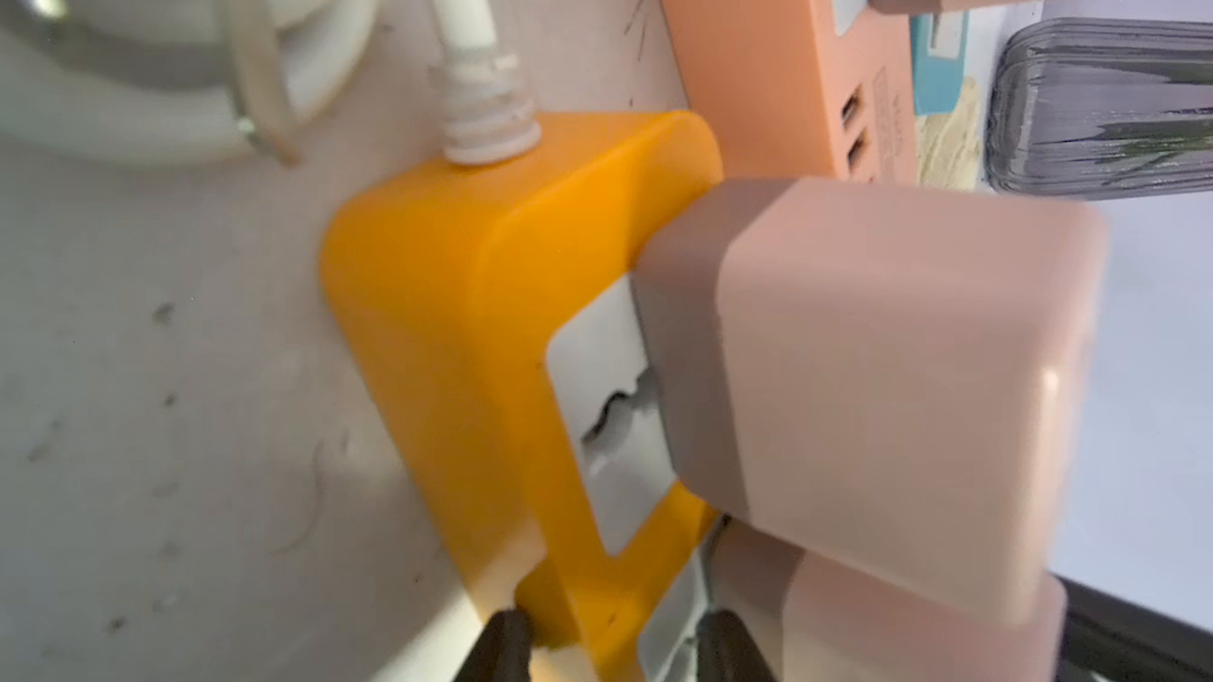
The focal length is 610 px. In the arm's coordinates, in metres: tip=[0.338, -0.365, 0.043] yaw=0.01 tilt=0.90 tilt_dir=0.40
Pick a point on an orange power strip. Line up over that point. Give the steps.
Orange power strip: at (444, 292)
Spot straight below the gripper: (623, 644)
Gap right in the image: about -0.030 m
Gap up in the image: about 0.056 m
Image right, in the arm's axes = (cos(yaw), sin(yaw)) = (cos(0.01), sin(0.01)) = (1.000, 0.010)
Image up, in the arm's axes = (-sin(yaw), cos(yaw)) = (-0.010, 1.000)
Move = gap right * image right + gap up * image up = -0.030 * (1.000, 0.010) + 0.056 * (-0.010, 1.000) = (-0.031, 0.056) m
New position = tip + move = (0.338, -0.365) + (-0.031, 0.056) = (0.307, -0.309) m
Distance to move = sqrt((-0.031)^2 + 0.056^2) = 0.064 m
Lined up before the move (within 0.02 m)? 0.064 >= 0.02, so no
